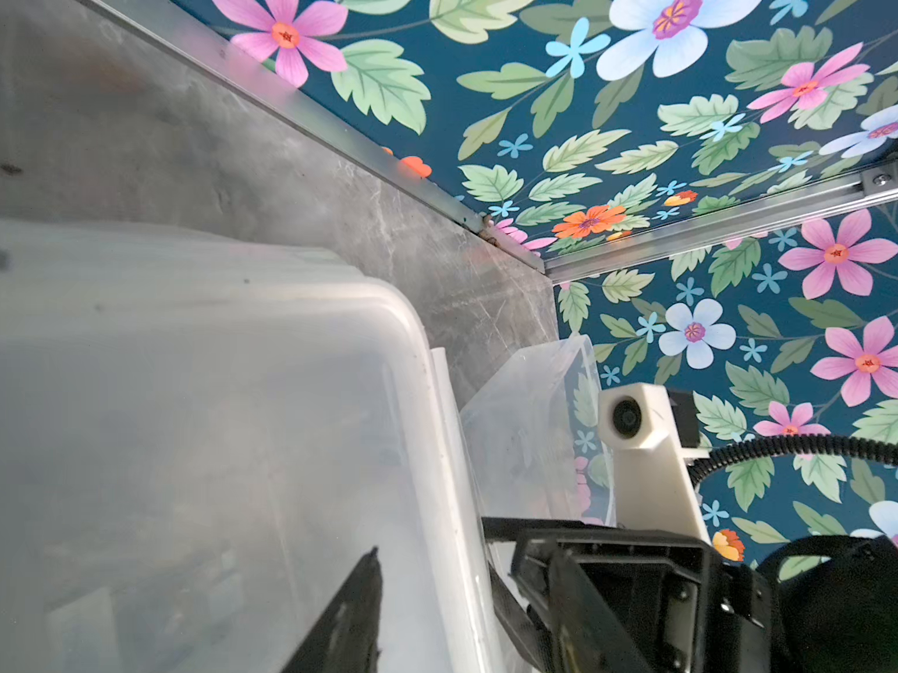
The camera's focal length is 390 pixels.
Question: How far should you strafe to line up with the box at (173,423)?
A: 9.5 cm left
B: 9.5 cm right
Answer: A: 9.5 cm left

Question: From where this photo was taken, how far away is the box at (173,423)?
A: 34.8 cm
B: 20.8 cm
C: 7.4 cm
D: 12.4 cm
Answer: D: 12.4 cm

